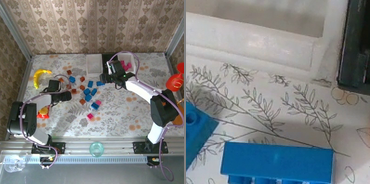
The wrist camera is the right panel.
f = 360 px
The surface at (333,124) has a depth from the camera of 24cm.
For the surface at (257,103) versus the long blue brick at (278,165), the deeper object is the surface at (257,103).
Measured from the camera, the surface at (214,53) is 24cm away.
In this image, the depth of the empty white tray at (190,18) is roughly 23cm.
In the depth comparison of the surface at (254,172) and the surface at (318,105), the closer one is the surface at (254,172).
Along the camera's viewing axis, the surface at (225,6) is 28cm out.
